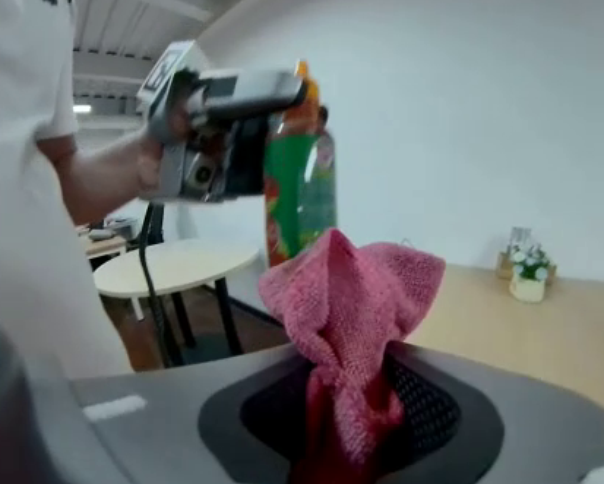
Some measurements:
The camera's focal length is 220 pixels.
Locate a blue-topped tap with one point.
Not visible.
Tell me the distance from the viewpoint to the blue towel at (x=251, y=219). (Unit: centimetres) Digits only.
No blue towel in view.
how far between the spot at (x=402, y=164) and the spot at (x=328, y=73)
(Unit: centimetres) Digits only.
66.3
Compute the depth of the spot at (x=227, y=217) in camera coordinates. (Unit: centimetres) Digits only.
177.8
At which pixel can you see a bottle, and how far away, in centimetres?
(x=297, y=184), 13.8 cm
